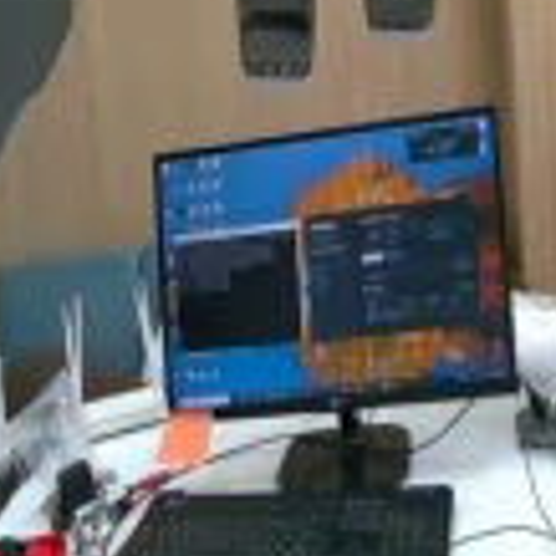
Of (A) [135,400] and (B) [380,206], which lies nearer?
(B) [380,206]

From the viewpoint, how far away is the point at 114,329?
8.442 ft

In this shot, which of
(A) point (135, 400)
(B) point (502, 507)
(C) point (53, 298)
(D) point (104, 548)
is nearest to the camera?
(B) point (502, 507)

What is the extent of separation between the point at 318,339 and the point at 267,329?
82mm

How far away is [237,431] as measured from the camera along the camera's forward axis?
1.306 meters

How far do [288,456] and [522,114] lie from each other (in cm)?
162.2

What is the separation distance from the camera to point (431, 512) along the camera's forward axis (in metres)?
0.926

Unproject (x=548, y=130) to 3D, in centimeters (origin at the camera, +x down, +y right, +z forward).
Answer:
(-39.3, 95.9, 237.2)

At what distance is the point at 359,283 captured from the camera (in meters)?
1.071

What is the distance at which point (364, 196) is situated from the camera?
1.064 m

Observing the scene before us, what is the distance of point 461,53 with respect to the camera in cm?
263.1

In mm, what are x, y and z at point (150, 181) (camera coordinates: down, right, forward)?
(-294, -499, 2840)

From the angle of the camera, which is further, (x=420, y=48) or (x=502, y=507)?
(x=420, y=48)

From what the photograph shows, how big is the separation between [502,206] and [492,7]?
179.6 centimetres

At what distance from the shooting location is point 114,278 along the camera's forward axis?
259.1cm

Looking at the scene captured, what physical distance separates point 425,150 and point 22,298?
1981 millimetres

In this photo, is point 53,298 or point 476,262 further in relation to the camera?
point 53,298

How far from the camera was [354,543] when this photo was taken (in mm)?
904

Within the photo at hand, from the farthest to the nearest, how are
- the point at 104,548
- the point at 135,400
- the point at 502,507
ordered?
the point at 135,400 > the point at 104,548 > the point at 502,507

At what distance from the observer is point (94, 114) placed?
111.50 inches

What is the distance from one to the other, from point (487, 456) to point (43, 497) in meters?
0.704

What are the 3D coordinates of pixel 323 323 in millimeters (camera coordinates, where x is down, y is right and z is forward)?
(52, 73, 1088)

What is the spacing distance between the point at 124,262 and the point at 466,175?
177.3cm
